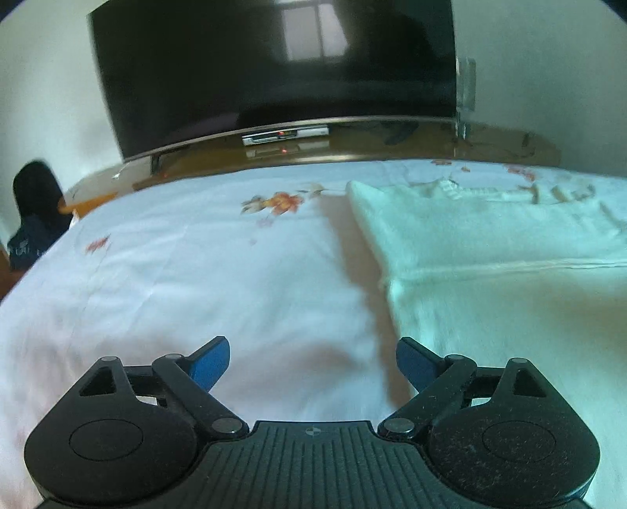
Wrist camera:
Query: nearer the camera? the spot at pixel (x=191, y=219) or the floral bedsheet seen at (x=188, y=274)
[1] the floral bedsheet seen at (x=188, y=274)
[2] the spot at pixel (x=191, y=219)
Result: 1
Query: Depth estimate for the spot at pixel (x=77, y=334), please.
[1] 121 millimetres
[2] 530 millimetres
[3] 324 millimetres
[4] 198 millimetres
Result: 4
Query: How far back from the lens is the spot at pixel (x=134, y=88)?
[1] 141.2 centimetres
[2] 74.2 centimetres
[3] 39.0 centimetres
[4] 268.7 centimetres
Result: 2
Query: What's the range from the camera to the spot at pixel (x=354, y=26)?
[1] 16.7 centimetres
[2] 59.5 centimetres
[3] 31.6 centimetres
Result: 2
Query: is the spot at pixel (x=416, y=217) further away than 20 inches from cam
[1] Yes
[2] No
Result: 2
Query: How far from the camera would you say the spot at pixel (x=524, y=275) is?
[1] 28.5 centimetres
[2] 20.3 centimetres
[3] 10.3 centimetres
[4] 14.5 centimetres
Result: 2
